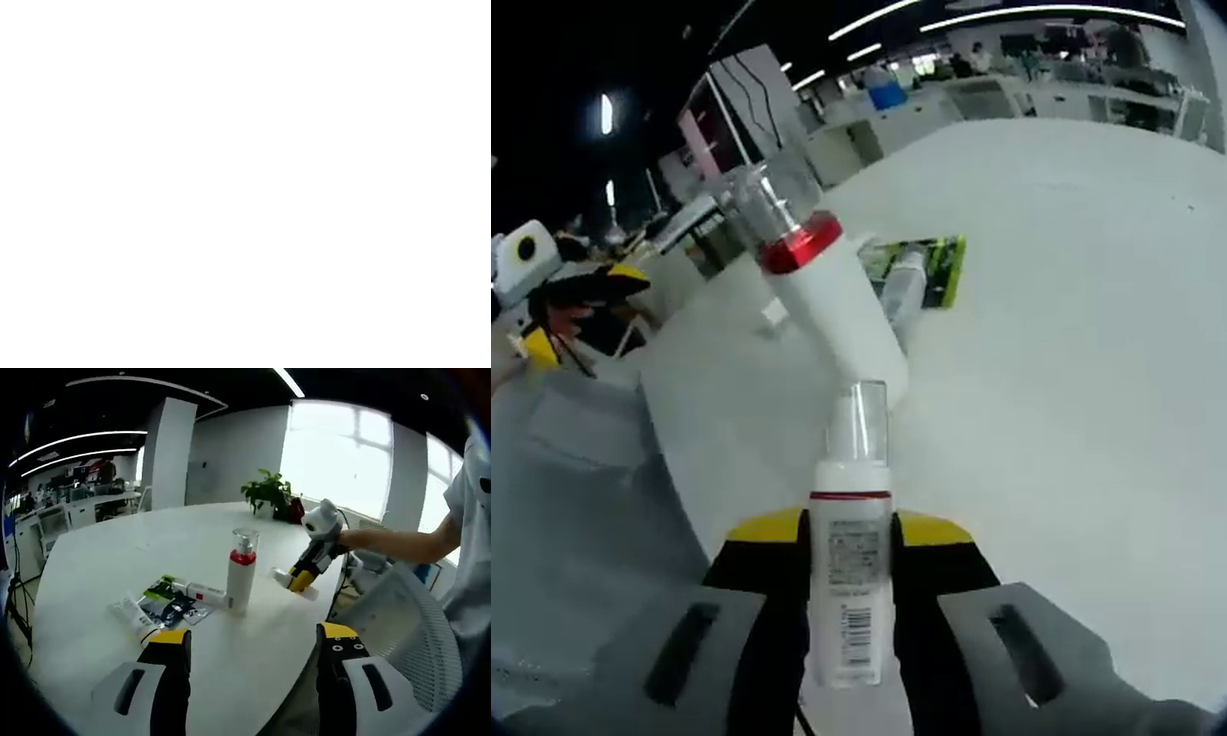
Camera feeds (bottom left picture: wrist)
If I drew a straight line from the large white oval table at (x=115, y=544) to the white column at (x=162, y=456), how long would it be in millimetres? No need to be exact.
2532 mm
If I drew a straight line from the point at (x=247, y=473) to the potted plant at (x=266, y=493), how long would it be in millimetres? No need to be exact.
1968 mm
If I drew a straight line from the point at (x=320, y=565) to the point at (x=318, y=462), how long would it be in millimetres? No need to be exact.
2452 mm
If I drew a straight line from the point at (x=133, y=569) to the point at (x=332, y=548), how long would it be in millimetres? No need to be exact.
505 mm
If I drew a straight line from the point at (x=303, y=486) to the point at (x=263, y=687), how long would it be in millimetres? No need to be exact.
2627 mm
